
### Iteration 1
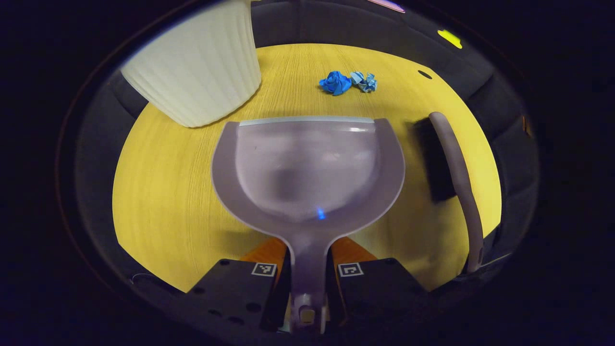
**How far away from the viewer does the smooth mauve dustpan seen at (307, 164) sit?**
0.169 meters


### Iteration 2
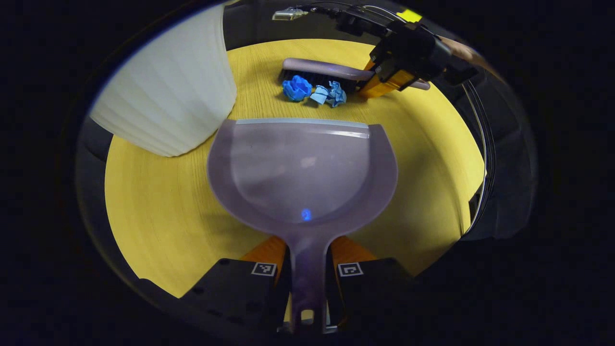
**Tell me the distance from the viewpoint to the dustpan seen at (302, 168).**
0.168 meters

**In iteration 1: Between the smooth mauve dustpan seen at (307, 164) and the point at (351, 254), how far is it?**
0.114 meters


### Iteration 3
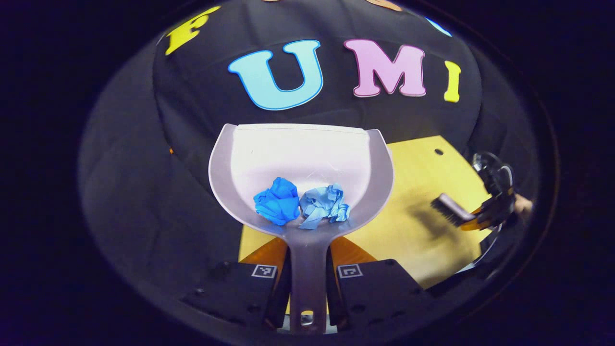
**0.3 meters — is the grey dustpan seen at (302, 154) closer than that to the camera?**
Yes

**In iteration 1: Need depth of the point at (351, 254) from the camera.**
0.091 meters

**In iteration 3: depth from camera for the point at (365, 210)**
0.142 meters


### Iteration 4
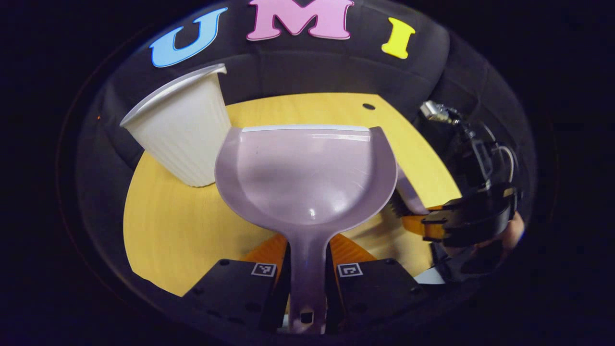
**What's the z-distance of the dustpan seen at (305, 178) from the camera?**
0.165 meters

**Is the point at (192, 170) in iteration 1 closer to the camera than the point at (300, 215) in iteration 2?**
No

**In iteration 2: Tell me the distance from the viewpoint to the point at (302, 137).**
0.173 meters

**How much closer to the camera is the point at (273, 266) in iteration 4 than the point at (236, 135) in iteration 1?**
0.097 meters

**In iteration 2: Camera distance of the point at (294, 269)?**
0.097 meters

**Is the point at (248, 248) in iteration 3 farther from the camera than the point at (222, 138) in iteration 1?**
Yes

